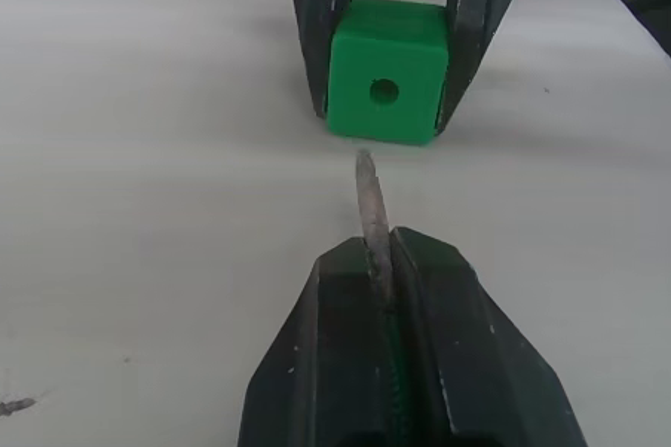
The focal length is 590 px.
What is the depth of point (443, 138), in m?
0.163
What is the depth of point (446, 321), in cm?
6.9
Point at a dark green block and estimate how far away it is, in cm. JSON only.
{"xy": [389, 45], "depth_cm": 14.3}
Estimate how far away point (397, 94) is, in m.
0.152
